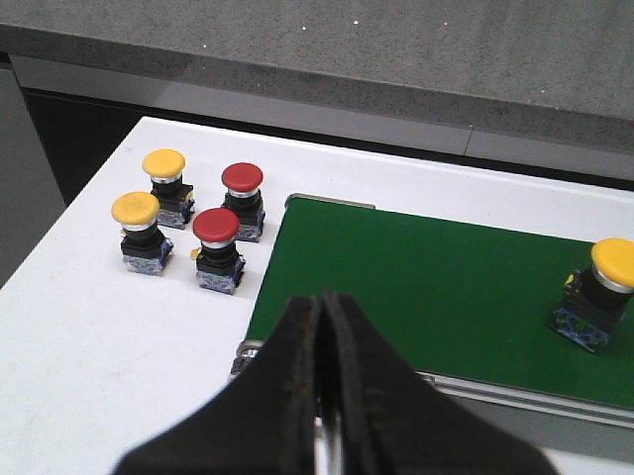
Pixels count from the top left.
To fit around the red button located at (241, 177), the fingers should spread 3.7 centimetres.
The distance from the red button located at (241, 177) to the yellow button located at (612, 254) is 29.6 centimetres.
